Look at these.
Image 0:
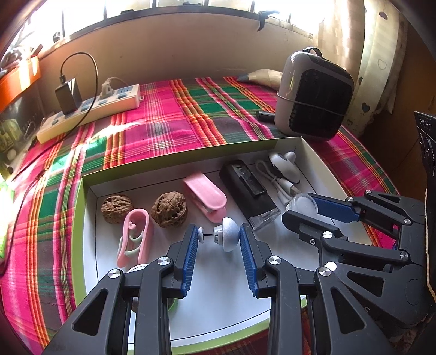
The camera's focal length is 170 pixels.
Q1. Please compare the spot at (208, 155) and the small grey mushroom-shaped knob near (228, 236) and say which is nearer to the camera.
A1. the small grey mushroom-shaped knob near (228, 236)

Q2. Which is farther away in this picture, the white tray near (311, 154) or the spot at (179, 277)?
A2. the white tray near (311, 154)

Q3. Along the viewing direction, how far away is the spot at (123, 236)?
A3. 0.109 metres

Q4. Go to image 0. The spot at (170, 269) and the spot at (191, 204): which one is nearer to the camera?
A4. the spot at (170, 269)

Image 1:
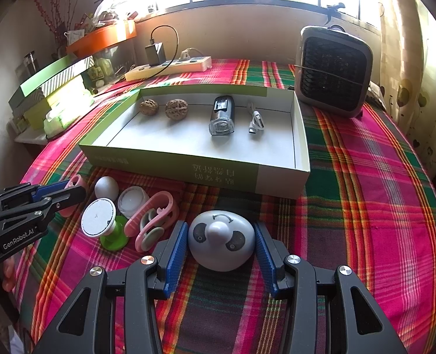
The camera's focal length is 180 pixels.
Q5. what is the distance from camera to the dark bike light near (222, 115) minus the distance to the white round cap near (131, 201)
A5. 0.058 metres

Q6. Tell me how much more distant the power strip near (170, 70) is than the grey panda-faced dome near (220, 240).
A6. 0.296 metres

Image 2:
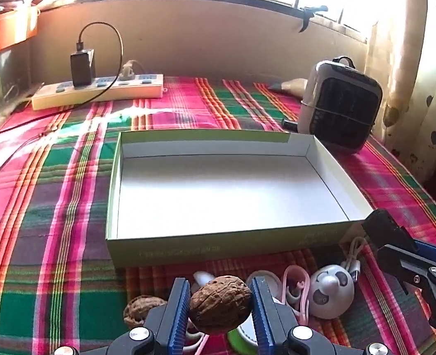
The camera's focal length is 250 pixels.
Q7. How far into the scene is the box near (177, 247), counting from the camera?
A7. 0.172 metres

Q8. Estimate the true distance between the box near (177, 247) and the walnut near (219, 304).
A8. 0.082 metres

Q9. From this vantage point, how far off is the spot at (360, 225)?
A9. 0.208 metres

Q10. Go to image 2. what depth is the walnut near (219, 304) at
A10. 0.095 metres

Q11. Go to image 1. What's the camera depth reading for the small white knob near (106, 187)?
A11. 0.141 metres

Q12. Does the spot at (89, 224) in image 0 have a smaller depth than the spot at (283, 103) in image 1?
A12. yes

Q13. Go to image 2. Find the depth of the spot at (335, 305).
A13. 0.158 metres

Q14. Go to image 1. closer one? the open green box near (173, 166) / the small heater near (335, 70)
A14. the open green box

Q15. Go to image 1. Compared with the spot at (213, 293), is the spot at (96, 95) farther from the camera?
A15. yes

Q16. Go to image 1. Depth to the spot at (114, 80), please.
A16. 0.489 metres

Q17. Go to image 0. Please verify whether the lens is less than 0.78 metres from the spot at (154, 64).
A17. yes

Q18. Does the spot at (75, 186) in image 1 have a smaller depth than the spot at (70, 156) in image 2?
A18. yes

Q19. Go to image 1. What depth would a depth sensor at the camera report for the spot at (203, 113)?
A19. 0.237 metres

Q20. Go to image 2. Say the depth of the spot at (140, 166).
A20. 0.269 metres

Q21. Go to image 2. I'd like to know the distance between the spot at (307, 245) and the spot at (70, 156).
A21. 0.280 metres

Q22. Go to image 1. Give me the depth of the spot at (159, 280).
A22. 0.067 metres

